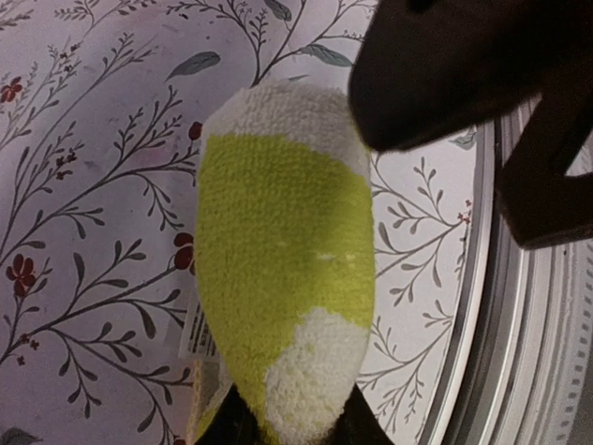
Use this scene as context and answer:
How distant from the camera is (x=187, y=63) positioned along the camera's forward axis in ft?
0.414

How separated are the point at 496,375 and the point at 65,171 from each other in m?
0.234

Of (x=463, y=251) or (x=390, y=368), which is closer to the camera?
(x=390, y=368)

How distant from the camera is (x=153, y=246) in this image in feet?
0.355

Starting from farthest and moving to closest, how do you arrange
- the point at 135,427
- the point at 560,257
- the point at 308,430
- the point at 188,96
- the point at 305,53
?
the point at 560,257
the point at 305,53
the point at 188,96
the point at 135,427
the point at 308,430

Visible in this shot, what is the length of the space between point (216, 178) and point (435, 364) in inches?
5.04

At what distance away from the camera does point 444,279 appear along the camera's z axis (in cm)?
14.0

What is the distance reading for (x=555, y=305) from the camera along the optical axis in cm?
16.3

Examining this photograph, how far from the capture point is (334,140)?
0.068m

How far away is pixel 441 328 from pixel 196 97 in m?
0.152

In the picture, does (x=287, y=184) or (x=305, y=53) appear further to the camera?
(x=305, y=53)

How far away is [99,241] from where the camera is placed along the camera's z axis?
10.3 centimetres

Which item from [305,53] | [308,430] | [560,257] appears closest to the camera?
[308,430]

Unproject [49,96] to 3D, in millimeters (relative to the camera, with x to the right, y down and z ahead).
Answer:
(-110, -56, 105)

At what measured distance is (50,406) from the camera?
0.272ft

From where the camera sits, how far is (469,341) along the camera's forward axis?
0.521 ft

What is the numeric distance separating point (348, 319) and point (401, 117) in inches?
1.94

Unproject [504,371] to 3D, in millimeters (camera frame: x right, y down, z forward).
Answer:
(117, 84, 141)

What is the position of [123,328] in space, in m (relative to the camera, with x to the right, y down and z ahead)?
(-0.062, 0.038, 0.099)

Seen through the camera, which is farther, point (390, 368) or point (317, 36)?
point (317, 36)

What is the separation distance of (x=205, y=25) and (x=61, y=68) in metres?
0.074

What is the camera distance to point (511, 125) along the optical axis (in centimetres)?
19.3
